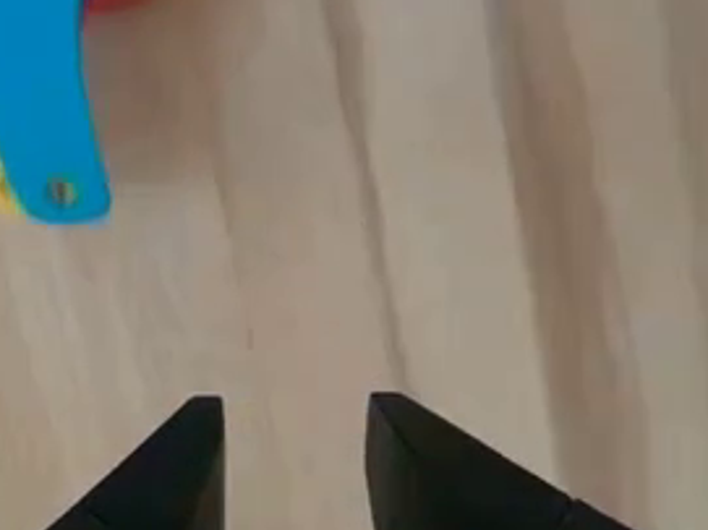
distance from camera to the spot at pixel x=228, y=364: 30.1 cm
the spot at pixel x=581, y=270 z-depth: 27.2 cm
the spot at pixel x=35, y=137 distance from the spot at pixel x=581, y=270: 16.8 cm
the spot at pixel x=35, y=137 camera range: 22.8 cm
the spot at pixel x=220, y=92 distance from viewpoint: 27.9 cm
measured depth of the spot at pixel x=32, y=97: 22.3 cm
measured depth of the spot at pixel x=401, y=251: 28.0 cm
